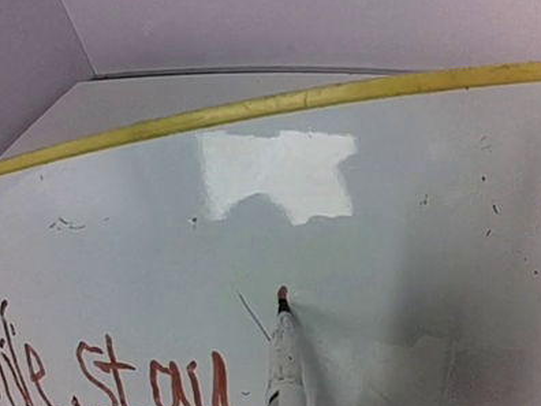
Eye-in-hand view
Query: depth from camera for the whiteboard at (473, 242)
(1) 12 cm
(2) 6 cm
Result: (1)
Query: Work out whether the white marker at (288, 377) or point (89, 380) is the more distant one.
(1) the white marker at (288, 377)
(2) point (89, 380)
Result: (2)
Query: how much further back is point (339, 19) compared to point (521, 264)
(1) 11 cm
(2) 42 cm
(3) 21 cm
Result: (2)
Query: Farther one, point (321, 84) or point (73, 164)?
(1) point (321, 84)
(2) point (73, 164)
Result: (1)
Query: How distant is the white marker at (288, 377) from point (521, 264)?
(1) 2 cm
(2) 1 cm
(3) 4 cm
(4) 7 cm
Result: (4)
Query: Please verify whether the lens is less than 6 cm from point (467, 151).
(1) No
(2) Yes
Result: (1)
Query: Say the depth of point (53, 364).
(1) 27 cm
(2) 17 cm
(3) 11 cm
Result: (2)
